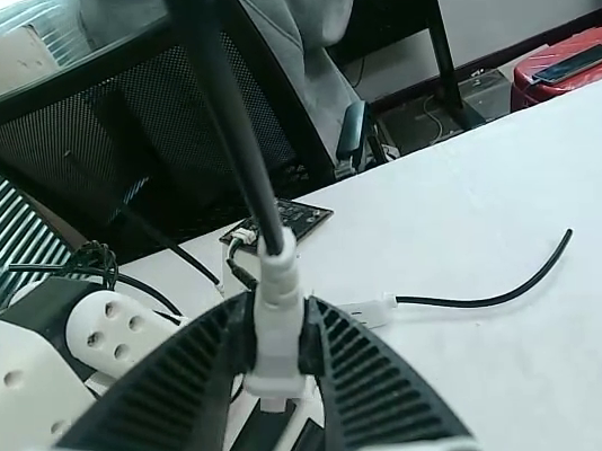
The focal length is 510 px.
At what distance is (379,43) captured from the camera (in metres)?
1.46

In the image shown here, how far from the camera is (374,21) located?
55.78 inches

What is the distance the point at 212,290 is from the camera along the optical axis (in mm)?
442

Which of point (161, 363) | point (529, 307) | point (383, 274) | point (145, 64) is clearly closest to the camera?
point (161, 363)

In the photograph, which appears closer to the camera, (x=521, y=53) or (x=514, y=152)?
(x=514, y=152)

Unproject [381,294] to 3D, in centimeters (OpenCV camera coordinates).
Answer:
(5.6, 4.8, 35.5)

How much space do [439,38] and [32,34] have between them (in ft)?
3.56

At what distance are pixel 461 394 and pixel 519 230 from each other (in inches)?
5.16

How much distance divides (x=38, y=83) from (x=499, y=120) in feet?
1.57

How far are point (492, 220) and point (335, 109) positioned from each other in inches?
20.45

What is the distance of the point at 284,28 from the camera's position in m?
0.70

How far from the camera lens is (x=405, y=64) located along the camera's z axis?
1595mm

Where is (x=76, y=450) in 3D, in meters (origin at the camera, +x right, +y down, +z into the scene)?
(-0.035, 0.035, 0.078)

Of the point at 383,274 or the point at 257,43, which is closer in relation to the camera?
the point at 383,274

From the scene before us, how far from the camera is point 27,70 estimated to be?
50.12 inches

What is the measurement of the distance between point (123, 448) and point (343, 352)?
0.151 feet

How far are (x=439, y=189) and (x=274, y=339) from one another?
12.89 inches

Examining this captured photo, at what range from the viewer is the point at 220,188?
720 mm

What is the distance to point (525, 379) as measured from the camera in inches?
10.70

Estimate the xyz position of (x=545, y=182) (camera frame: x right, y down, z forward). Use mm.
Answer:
(177, -31, 381)

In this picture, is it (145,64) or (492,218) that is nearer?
(492,218)

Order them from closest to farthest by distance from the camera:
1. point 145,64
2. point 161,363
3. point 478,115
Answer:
point 161,363
point 145,64
point 478,115

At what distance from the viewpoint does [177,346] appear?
0.10 metres
